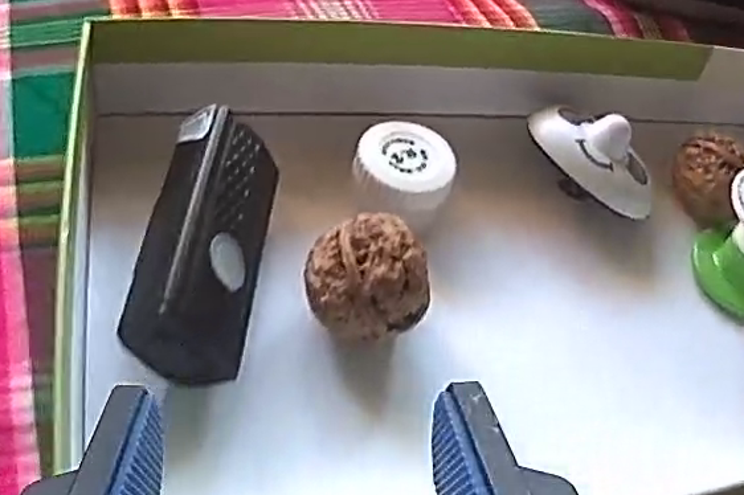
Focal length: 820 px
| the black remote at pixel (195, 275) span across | 2.7 centimetres. |
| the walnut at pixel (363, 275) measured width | 2.8 centimetres. |
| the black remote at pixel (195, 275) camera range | 17.0 centimetres. |
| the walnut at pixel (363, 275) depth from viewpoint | 17.9 centimetres. |
